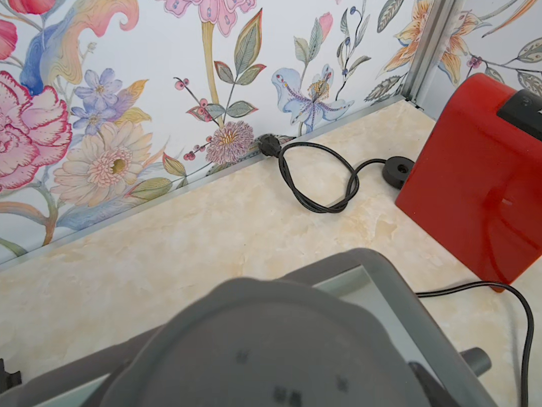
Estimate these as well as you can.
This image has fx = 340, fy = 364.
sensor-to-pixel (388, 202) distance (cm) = 54.2
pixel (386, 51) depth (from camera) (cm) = 65.8
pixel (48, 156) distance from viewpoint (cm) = 40.1
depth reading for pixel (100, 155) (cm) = 44.1
